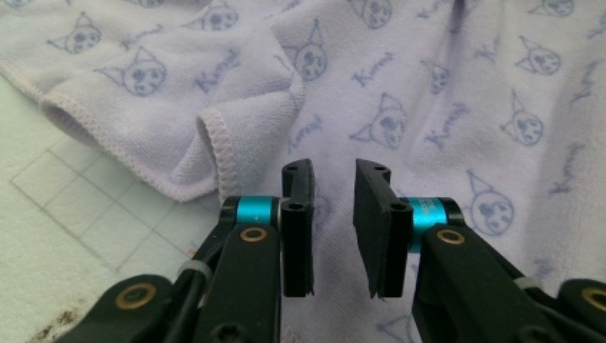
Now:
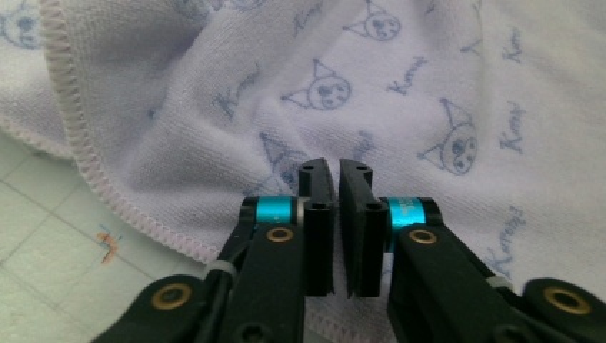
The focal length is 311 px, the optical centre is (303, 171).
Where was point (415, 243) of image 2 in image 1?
on the gripper
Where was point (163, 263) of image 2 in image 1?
hidden
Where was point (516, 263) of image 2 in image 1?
hidden
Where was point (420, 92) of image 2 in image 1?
[468, 132]
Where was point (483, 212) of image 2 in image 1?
[528, 249]
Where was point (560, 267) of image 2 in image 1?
out of view
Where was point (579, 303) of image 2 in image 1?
on the gripper
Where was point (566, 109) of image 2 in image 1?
out of view
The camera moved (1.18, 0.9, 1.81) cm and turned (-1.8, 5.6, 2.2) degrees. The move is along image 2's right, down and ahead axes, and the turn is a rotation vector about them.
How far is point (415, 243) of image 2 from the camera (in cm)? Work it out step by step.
Match in image 1: it moves with the camera, so can't triangulate
Depth by eye ≈ 6.9 cm
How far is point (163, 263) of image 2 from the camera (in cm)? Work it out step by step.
Match in image 1: hidden, so can't triangulate
Depth by eye ≈ 9.5 cm
